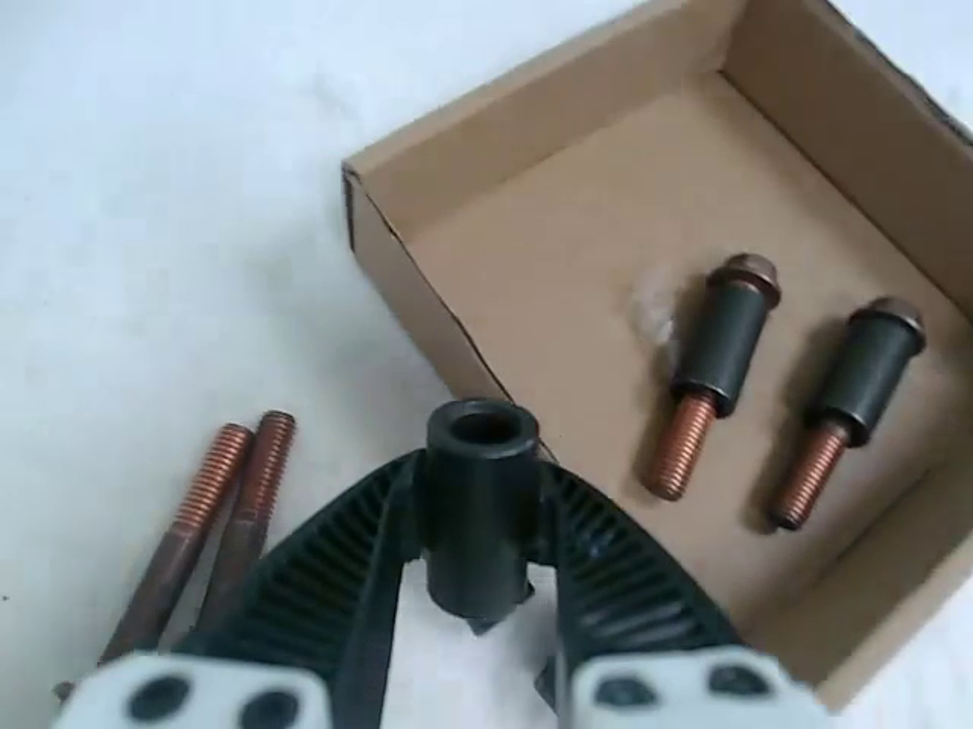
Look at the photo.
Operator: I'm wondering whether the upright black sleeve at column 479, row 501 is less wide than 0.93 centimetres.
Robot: nope
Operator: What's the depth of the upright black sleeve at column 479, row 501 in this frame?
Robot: 11.9 centimetres
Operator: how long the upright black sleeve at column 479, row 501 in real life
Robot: 4.3 centimetres
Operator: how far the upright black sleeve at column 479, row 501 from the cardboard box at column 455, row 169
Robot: 12.7 centimetres
